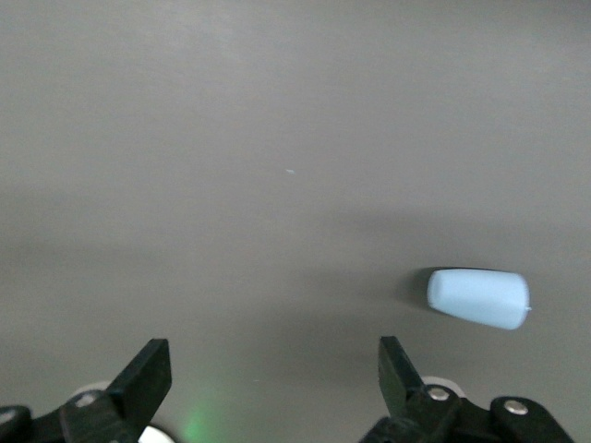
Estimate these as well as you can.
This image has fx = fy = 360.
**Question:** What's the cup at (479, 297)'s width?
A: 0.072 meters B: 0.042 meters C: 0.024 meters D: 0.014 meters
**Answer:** A

